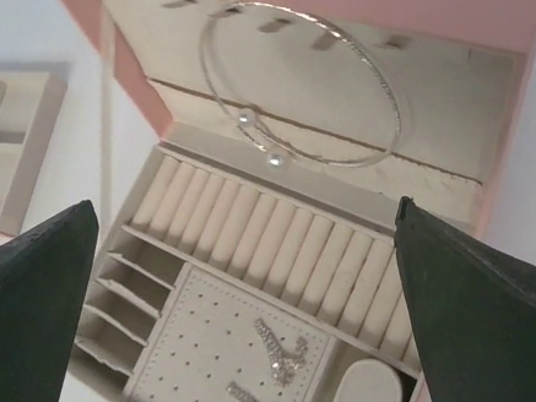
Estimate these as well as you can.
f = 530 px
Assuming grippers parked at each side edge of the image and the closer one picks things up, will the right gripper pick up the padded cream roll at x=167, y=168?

no

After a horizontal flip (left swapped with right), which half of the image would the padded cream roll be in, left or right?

right

